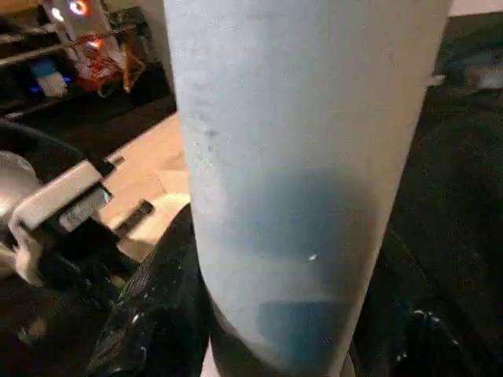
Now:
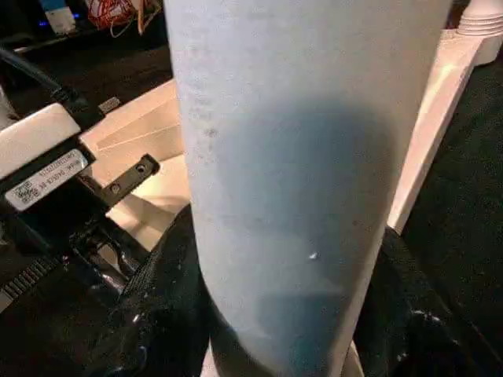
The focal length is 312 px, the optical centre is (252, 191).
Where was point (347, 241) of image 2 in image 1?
on the gripper
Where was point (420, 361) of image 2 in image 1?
on the gripper
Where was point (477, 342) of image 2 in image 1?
on the gripper
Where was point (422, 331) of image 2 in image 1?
on the gripper
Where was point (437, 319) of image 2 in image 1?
on the gripper
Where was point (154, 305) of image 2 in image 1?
on the gripper
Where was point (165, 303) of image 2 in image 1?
on the gripper
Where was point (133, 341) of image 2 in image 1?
on the gripper
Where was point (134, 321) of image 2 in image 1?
on the gripper
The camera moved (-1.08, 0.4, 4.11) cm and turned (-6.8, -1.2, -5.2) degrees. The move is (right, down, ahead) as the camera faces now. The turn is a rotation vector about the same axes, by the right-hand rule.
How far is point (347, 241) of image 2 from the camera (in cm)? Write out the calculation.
Same point in image 1: it moves with the camera, so can't triangulate
Depth by eye ≈ 5.8 cm
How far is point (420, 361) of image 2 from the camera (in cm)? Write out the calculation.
Same point in image 1: it moves with the camera, so can't triangulate
Depth by eye ≈ 6.1 cm
